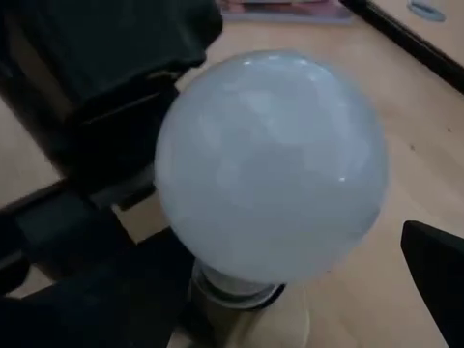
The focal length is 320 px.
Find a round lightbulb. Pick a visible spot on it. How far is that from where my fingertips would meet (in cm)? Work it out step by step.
Where the fingertips would meet: at (301, 229), depth ~ 10.9 cm
Round lightbulb: at (271, 164), depth ~ 6.7 cm
Forward = object depth - fingertip depth = 6.7 - 10.9 = -4.2 cm
Right of the fingertips ~ -1.0 cm
Down from the fingertips ~ -2.1 cm
Distance = sqrt(forward**2 + right**2 + down**2) = sqrt((-4.2)**2 + (-1.0)**2 + (-2.1)**2) = 4.8 cm
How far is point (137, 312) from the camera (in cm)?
6.7
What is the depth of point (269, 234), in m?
0.072
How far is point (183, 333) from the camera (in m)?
0.161
